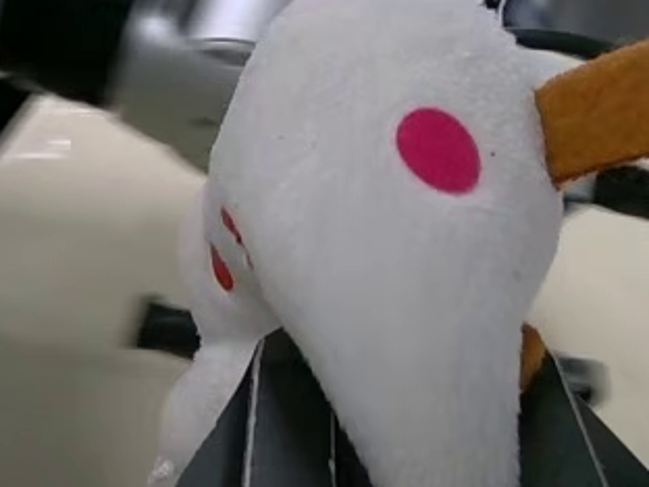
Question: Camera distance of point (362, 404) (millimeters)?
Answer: approximately 67 mm

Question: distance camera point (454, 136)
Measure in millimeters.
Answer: approximately 75 mm

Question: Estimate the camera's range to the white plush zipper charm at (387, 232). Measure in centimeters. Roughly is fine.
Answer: approximately 7 cm

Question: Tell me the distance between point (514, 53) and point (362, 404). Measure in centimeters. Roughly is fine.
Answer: approximately 4 cm

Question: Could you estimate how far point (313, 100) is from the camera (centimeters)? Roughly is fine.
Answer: approximately 8 cm

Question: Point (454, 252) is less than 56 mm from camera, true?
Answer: nope

